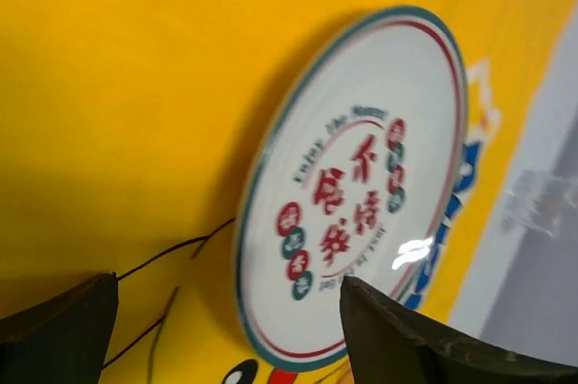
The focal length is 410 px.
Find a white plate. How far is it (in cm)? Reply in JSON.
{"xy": [353, 179], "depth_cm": 22.8}
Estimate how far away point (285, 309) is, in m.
0.23
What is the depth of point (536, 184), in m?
0.47
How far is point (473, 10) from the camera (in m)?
0.25
